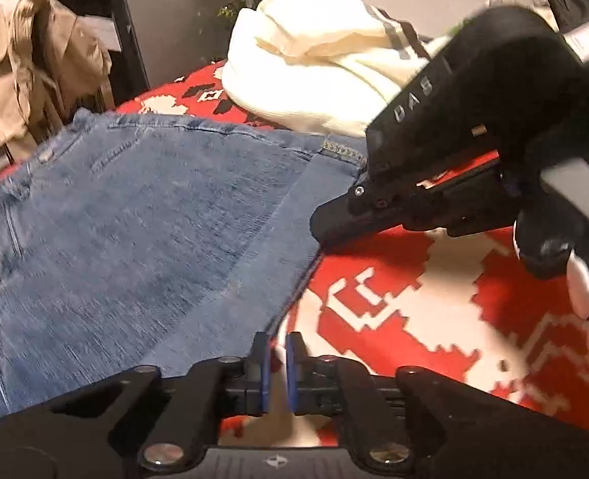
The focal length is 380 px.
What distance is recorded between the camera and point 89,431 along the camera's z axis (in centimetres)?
5.8

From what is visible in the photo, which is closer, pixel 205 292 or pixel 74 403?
pixel 74 403

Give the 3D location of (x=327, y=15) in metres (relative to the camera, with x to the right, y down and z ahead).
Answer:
(0.031, -0.202, 0.303)

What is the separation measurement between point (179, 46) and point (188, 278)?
158.4 cm

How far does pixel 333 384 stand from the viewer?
0.325ft

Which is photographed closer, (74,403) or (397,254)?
(74,403)

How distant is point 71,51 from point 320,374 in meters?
1.152

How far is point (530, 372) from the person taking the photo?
0.152 m

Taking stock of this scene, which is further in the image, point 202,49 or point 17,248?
point 202,49

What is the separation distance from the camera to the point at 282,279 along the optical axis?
0.197m

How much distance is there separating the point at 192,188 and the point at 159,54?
58.54 inches

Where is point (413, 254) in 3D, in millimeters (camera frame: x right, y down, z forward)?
(68, 8, 212)

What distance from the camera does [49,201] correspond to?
265 millimetres

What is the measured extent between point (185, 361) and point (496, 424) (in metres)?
0.139

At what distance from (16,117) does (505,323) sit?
105.7cm

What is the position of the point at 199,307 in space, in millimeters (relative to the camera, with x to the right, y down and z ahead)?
(-48, 34, 188)

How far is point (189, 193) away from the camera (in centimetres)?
25.1

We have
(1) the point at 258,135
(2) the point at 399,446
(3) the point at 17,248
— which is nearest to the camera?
(2) the point at 399,446

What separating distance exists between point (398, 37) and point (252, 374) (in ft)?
1.001

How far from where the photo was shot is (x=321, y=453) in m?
0.061

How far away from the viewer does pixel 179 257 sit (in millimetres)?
213

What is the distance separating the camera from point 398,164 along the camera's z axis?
0.484 feet

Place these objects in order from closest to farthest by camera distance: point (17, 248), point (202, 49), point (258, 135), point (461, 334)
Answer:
point (461, 334) < point (17, 248) < point (258, 135) < point (202, 49)
